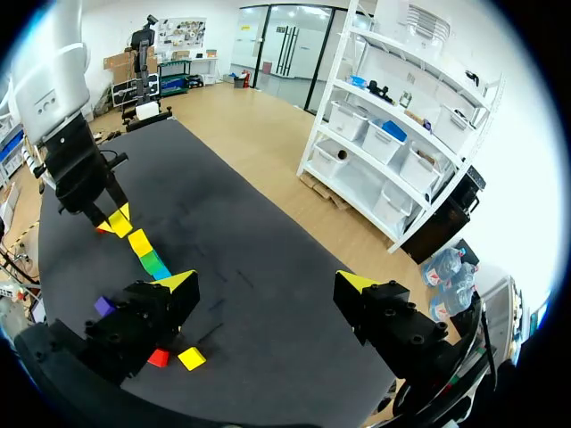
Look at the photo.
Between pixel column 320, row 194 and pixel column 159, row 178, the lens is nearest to pixel column 159, row 178.
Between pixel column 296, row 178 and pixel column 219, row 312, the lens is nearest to pixel column 219, row 312.
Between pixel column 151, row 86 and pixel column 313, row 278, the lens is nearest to pixel column 313, row 278.
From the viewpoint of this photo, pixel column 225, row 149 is 6 ft away.
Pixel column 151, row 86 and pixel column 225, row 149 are 6 ft apart.
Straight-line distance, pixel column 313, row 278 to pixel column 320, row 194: 4 ft.
